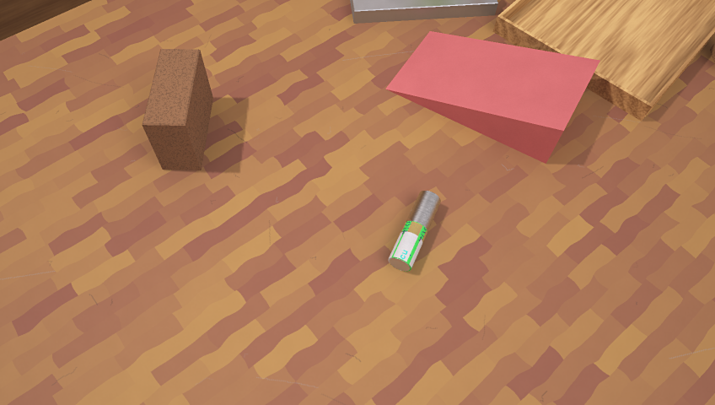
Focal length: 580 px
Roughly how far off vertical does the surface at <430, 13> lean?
0°.

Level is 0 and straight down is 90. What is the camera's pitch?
59°.

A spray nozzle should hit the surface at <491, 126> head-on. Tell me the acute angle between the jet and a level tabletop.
0°.

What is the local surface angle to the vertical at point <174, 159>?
0°.

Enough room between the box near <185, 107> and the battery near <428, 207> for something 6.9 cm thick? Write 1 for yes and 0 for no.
1

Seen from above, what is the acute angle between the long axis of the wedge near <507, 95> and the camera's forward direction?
62°.

